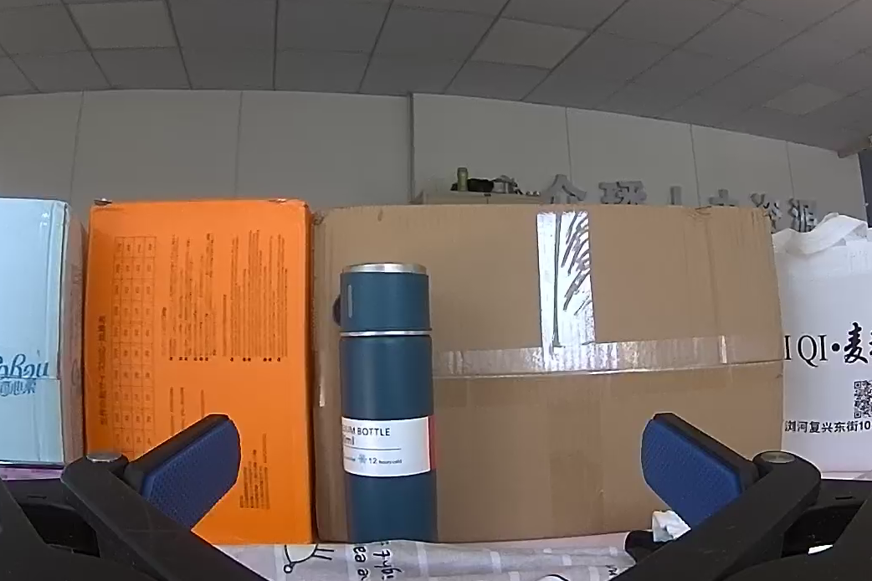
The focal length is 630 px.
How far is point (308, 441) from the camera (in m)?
0.47
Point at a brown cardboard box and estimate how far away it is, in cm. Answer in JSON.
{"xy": [534, 451], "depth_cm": 48.4}
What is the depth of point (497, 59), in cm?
374.7
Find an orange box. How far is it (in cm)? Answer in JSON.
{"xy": [195, 289], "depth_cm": 47.7}
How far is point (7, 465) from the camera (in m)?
0.37
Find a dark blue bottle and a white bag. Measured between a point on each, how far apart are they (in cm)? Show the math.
Dark blue bottle: pixel (385, 300), depth: about 41.5 cm
White bag: pixel (864, 296), depth: about 51.7 cm
Offset across the image: about 46.1 cm
Depth offset = 51.7 - 41.5 = 10.2 cm
Straight-line distance = sqrt(offset across the image^2 + depth offset^2) = sqrt(46.1^2 + 10.2^2) = 47.2 cm
